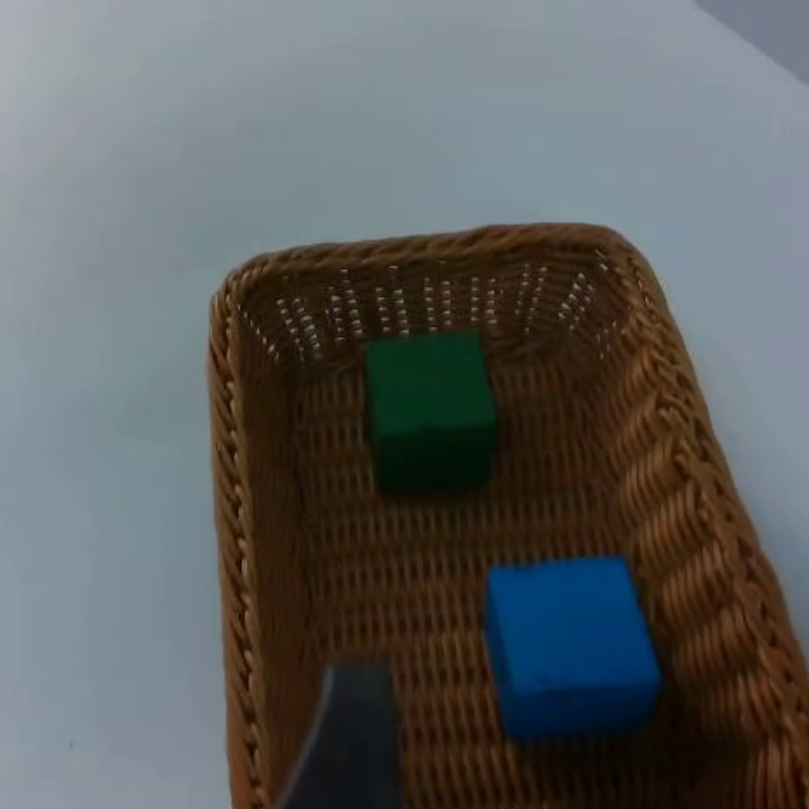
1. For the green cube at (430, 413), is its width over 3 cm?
yes
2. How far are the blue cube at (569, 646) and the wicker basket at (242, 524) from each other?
12.7 cm
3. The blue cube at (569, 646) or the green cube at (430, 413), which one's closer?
the blue cube
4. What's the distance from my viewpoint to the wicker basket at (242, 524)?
40.5 cm
